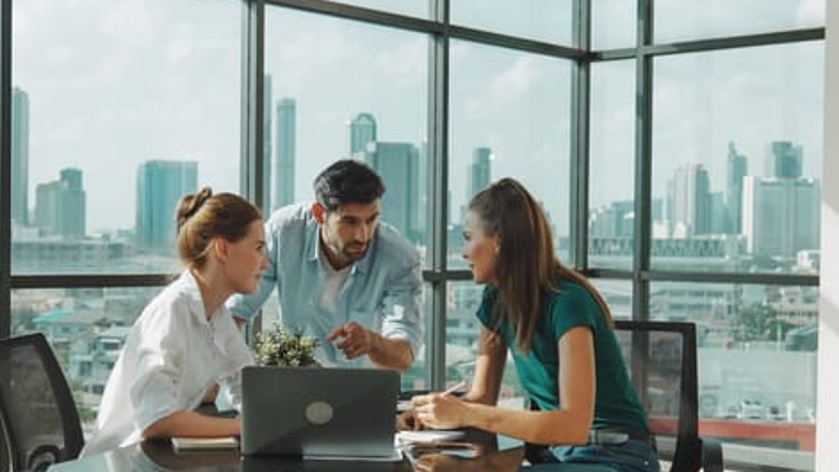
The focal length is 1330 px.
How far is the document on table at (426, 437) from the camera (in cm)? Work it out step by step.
Edges: (395, 438), (465, 437)
Actual span ~ 15.3 cm
Span in the image = sqrt((465 - 395)**2 + (438 - 437)**2) = 70 px
Distance = focal length * actual span / span in the image = 1330 * 15.3 / 70 = 290.7 cm
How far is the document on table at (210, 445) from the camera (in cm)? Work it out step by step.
Edges: (171, 445), (240, 444)
Actual span ~ 14.6 cm
Span in the image = sqrt((240 - 171)**2 + (445 - 444)**2) = 69 px
Distance = focal length * actual span / span in the image = 1330 * 14.6 / 69 = 281.4 cm
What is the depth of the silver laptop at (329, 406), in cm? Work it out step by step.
Edges: (240, 411), (397, 414)
Actual span ~ 30.4 cm
Span in the image = sqrt((397 - 240)**2 + (414 - 411)**2) = 157 px
Distance = focal length * actual span / span in the image = 1330 * 30.4 / 157 = 257.5 cm
